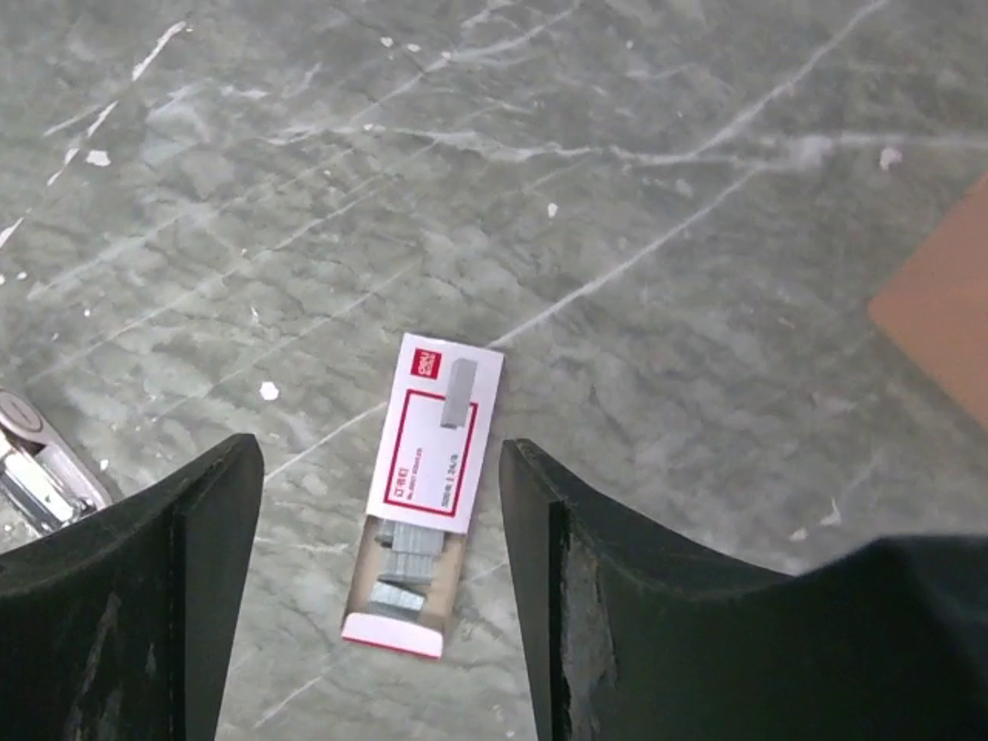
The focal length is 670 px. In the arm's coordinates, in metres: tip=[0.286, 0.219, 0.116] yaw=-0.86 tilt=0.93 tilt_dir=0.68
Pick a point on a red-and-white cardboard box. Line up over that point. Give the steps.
Red-and-white cardboard box: pixel (431, 448)
Going straight down, the gripper lands at: (381, 434)
Error right in the picture ≈ 0.018 m
Error up in the picture ≈ -0.005 m
Picture right, in the arm's axes = (cos(yaw), sin(yaw)) = (cos(-0.86), sin(-0.86)) = (0.652, -0.758)
Picture up, in the arm's axes = (-sin(yaw), cos(yaw)) = (0.758, 0.652)
Move = error right · picture right + error up · picture up = 0.018 · (0.652, -0.758) + (-0.005) · (0.758, 0.652) = (0.008, -0.017) m
New position = tip + move = (0.286, 0.219) + (0.008, -0.017) = (0.294, 0.202) m
Length of the move = √(0.008² + (-0.017)²) = 0.019 m
Already lined up (within 0.02 m)? 0.019 < 0.02, so yes
